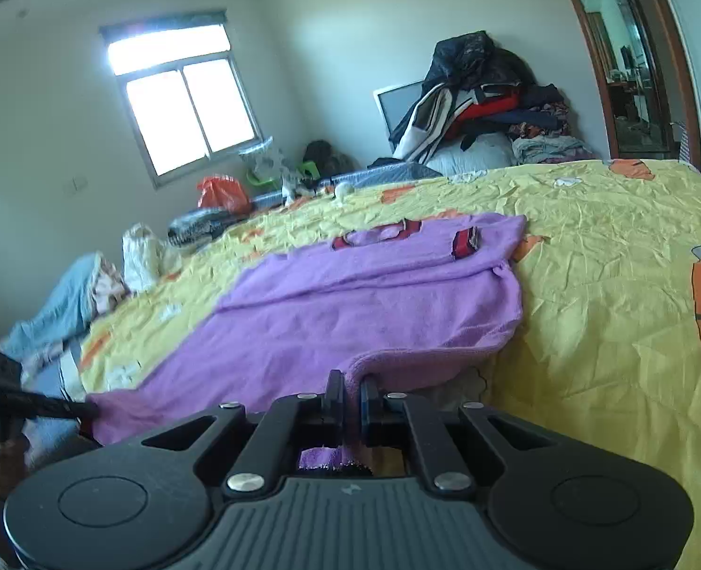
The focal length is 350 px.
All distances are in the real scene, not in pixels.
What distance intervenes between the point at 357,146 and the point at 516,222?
2.925m

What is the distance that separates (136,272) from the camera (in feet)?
3.411

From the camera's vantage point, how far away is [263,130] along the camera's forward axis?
294.4 cm

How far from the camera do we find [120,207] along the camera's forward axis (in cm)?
208.0

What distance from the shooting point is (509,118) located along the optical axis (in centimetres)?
180.3

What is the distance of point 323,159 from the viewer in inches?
123.66

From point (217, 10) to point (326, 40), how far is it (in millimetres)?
1124

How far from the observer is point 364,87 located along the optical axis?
107.84 inches

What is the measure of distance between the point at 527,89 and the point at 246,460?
240.0 centimetres

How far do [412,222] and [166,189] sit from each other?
7.740 feet

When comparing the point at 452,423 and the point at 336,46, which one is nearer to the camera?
the point at 452,423

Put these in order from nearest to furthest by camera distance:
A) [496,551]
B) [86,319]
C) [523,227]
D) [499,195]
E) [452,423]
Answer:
[496,551]
[452,423]
[523,227]
[499,195]
[86,319]

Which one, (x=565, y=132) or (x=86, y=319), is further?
(x=565, y=132)

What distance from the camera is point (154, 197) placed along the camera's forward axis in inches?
89.39

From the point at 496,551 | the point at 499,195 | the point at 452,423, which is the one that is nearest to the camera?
the point at 496,551

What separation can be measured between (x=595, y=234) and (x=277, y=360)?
0.407 m

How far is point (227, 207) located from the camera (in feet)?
5.937

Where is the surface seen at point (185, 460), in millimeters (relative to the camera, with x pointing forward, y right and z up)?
(58, -33, -34)

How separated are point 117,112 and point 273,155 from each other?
1.373m

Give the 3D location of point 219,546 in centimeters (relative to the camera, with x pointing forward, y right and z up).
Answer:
(3.8, -1.9, -3.8)

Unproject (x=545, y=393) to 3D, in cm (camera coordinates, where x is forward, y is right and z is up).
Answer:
(20.7, 13.3, -7.3)

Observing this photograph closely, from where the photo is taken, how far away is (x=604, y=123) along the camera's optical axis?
5.705ft

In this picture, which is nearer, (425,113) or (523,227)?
(523,227)
